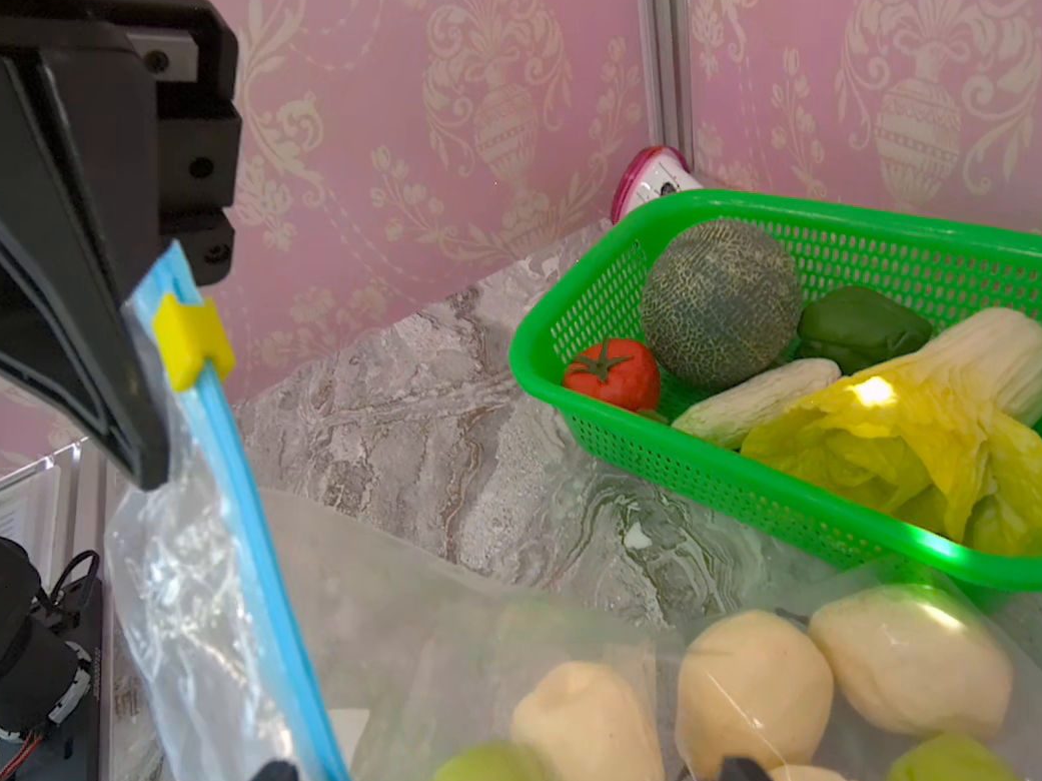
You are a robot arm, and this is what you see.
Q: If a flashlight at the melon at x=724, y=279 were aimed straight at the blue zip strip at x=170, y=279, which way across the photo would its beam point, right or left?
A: left
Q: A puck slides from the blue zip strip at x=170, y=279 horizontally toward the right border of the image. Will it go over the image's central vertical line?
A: yes
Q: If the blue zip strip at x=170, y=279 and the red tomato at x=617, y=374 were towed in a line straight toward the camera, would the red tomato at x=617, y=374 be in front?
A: no
